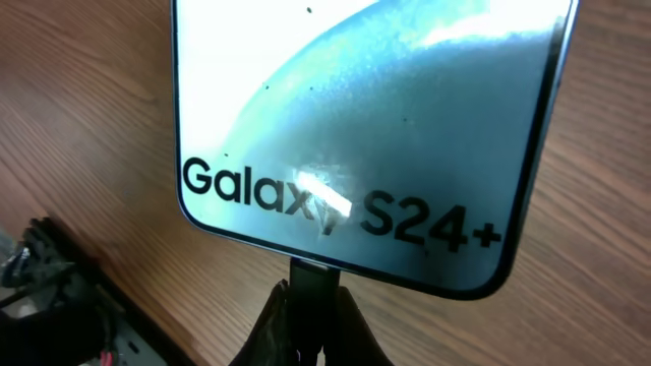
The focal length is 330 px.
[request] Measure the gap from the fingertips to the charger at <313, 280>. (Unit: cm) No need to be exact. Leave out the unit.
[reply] 2
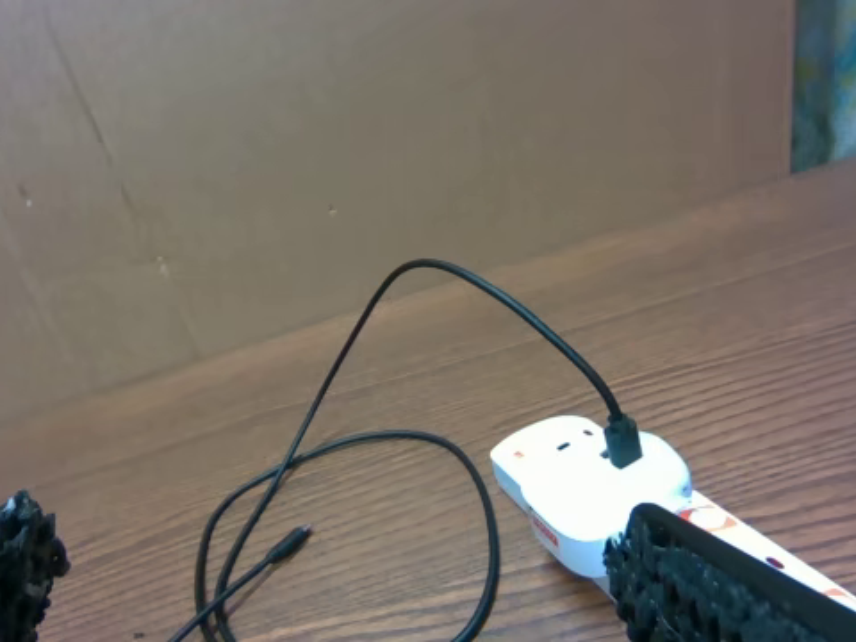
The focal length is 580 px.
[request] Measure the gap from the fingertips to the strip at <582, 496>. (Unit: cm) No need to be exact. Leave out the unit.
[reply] 20
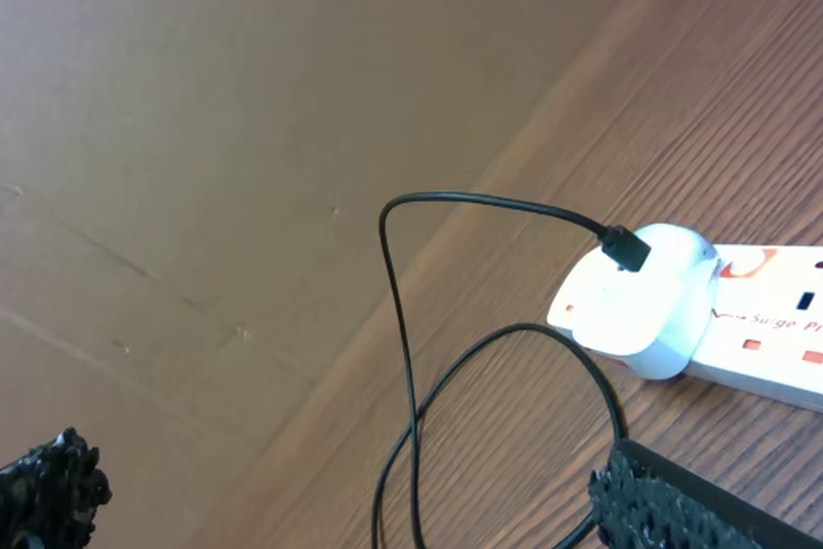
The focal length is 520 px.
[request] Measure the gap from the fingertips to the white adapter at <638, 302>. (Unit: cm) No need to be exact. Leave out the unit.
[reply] 20
